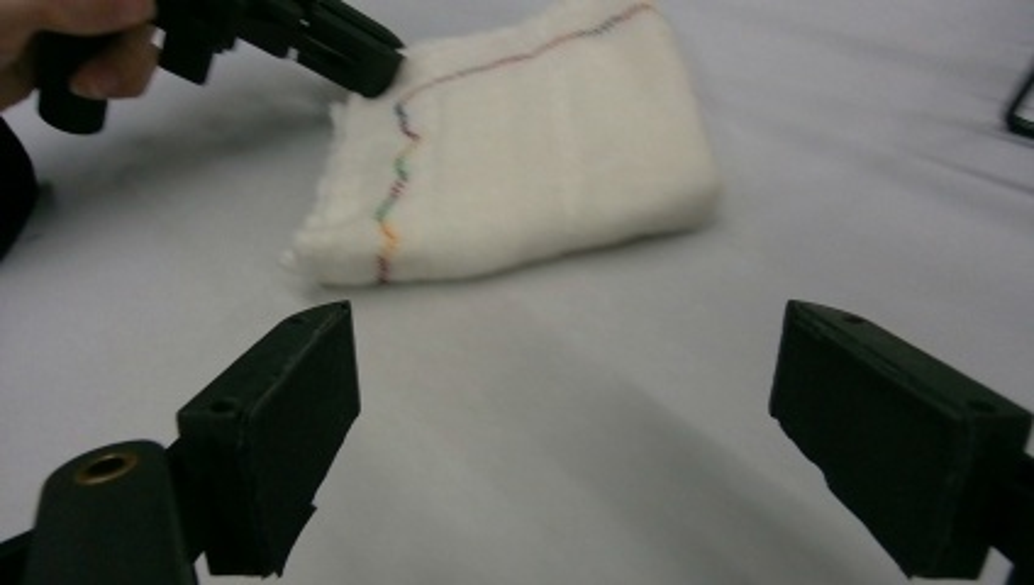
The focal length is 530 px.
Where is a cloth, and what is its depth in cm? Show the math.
Position in the image: (525, 154)
Endpoints: (323, 181), (692, 100)
Span in pixels = √((692 - 323)² + (181 - 100)²) = 378 px
Physical span ≈ 14.0 cm
Distance = focal length × physical span / span in pixels = 530 × 14.0 / 378 = 19.6 cm
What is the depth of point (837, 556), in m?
0.116
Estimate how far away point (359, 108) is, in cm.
22.4
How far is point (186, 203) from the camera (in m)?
0.232
